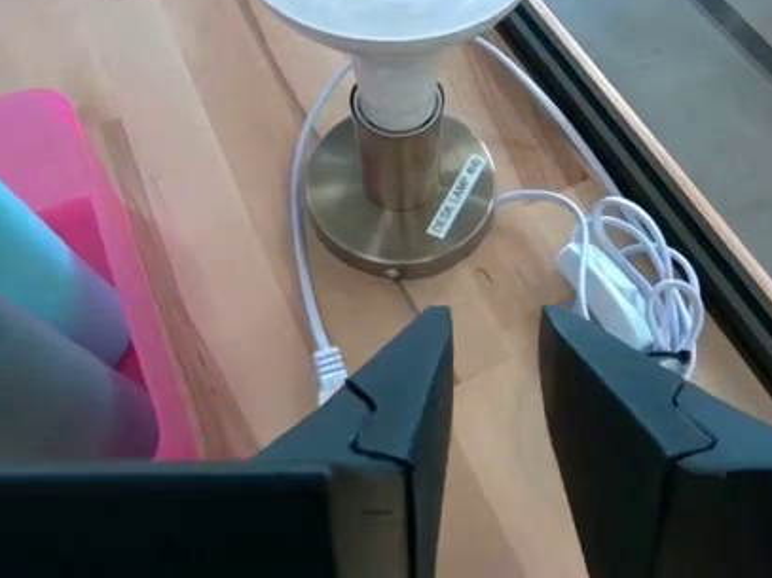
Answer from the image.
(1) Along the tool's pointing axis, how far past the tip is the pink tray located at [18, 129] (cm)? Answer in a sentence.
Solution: In the pointing direction, the distance still to close between the jaws and the pink tray is 16.9 centimeters.
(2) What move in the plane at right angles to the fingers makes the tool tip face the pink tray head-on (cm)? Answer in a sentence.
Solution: In the plane at right angles to the fingers, the tool must move to align with the pink tray by 19.9 centimeters to the left and 0.4 centimeters up.
